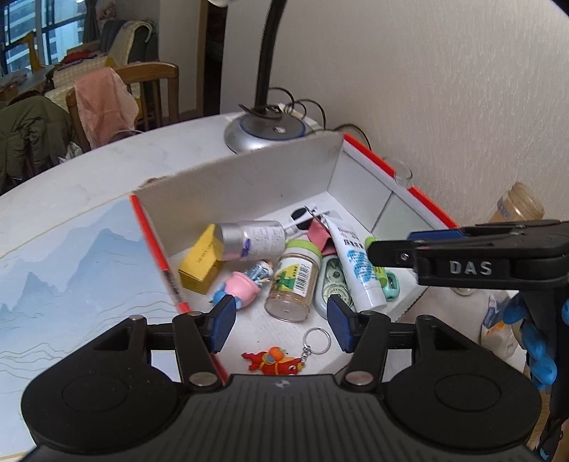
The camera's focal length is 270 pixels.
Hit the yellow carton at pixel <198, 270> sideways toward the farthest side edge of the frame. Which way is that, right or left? right
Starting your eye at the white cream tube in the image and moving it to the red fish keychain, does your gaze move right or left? left
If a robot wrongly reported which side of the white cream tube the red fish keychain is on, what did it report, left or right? right
